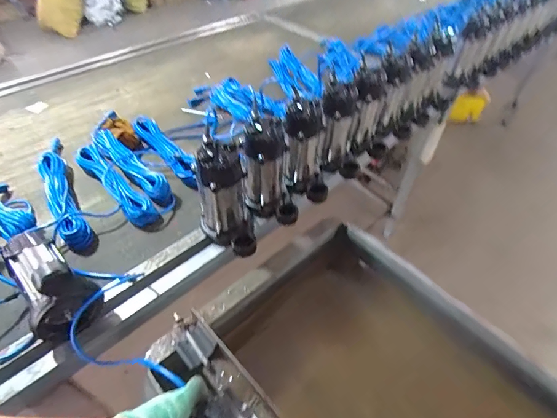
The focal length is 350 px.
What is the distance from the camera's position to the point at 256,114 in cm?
77.5

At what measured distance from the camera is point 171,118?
1.23 meters

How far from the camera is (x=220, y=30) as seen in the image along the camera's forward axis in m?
1.87

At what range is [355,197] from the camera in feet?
5.70

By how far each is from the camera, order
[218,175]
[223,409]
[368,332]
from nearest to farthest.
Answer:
[223,409], [218,175], [368,332]

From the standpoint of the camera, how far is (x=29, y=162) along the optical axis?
1.02 meters

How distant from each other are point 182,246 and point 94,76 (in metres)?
1.02

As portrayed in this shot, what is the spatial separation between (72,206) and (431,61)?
1.13m

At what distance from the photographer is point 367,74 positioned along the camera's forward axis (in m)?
0.97

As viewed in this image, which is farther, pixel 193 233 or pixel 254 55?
pixel 254 55

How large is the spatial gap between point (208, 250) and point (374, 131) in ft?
2.11

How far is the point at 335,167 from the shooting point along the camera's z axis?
102.1 cm

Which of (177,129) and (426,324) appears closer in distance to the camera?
(426,324)

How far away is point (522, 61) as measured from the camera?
226.0 cm

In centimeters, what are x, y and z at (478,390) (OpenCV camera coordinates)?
(40.2, 36.4, 70.5)

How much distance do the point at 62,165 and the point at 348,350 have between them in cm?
90.4

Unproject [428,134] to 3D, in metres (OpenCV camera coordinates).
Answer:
(0.621, -0.309, 1.451)

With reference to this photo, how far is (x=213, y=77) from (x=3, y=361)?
141.1 cm

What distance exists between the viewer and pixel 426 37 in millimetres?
1142

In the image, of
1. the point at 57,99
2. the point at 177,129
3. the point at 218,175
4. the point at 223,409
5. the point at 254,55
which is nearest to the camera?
the point at 223,409

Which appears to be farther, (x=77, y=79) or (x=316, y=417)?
(x=77, y=79)

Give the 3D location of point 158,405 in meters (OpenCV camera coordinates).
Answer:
(-0.164, 0.270, 0.483)

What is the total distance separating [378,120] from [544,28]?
58.61 inches
